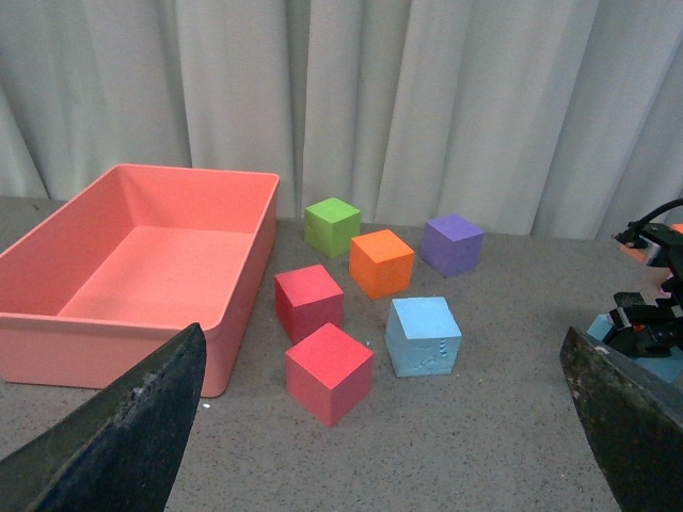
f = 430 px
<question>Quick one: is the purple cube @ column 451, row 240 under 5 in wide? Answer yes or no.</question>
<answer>Yes</answer>
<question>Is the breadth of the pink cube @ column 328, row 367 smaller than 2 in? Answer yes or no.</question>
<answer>No</answer>
